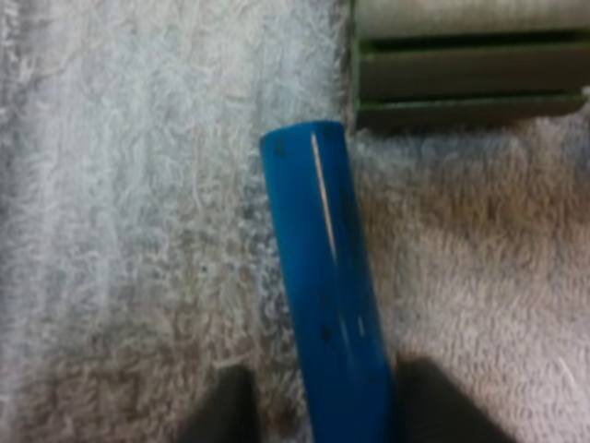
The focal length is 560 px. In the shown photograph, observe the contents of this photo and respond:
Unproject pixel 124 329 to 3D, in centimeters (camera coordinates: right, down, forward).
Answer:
(-4.0, 2.2, 12.6)

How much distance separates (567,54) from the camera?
91 mm

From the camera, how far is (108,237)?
0.414 ft

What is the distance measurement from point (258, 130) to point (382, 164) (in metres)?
0.03

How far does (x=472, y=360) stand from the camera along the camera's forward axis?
121 millimetres

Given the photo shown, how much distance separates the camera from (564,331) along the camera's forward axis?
120 mm

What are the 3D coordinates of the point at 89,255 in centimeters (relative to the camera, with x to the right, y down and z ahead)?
(-4.9, 0.5, 12.7)

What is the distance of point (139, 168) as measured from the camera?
12.6 cm

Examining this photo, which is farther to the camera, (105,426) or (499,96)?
(105,426)

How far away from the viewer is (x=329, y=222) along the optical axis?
108mm

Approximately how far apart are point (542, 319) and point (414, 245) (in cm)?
3.1

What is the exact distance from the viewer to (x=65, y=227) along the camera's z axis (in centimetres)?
12.7

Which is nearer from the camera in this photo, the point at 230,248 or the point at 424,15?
the point at 424,15

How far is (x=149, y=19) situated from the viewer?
4.99 inches

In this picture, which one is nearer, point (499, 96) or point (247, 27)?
point (499, 96)

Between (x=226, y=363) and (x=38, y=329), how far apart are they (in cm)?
4.3

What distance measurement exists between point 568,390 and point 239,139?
8.9 cm

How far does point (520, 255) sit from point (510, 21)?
0.05 metres

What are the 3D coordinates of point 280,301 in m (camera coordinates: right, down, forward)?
(-0.006, 0.015, 0.124)

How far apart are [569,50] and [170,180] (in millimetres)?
83

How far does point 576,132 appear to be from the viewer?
0.396 feet
